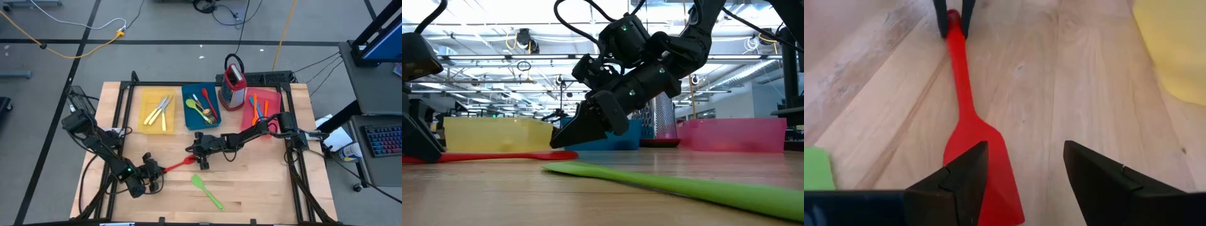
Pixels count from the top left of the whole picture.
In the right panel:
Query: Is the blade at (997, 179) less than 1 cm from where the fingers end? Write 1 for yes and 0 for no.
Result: 0
